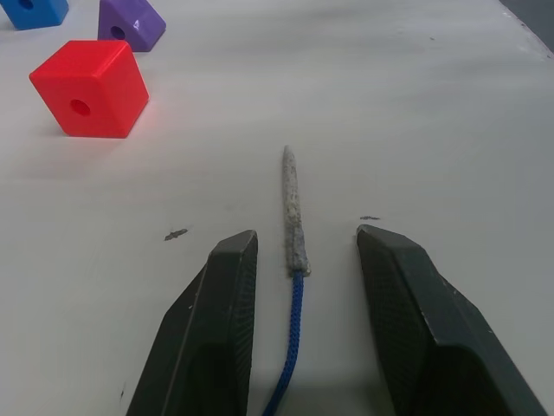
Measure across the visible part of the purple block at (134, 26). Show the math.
Physical size ≈ 3.7 cm
Edges: (99, 26), (165, 26)
Size in pixels = 165 - 99 = 66 px
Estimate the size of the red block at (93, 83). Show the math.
Physical size ≈ 4.3 cm
Edges: (67, 43), (127, 135)
Size in pixels = sqrt((127 - 67)^2 + (135 - 43)^2) = 110 px
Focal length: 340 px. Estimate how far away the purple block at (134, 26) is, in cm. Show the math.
Depth = focal length * physical size / size in pixels = 340 * 3.7 / 66 = 19.1 cm
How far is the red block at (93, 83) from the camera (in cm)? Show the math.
Depth = focal length * physical size / size in pixels = 340 * 4.3 / 110 = 13.3 cm
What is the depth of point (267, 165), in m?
0.129
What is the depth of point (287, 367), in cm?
8.3
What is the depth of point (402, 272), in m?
0.070
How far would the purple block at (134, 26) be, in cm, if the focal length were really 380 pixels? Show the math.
Depth = focal length * physical size / size in pixels = 380 * 3.7 / 66 = 21.3 cm
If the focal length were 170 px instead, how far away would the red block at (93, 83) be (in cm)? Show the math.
Depth = focal length * physical size / size in pixels = 170 * 4.3 / 110 = 6.6 cm
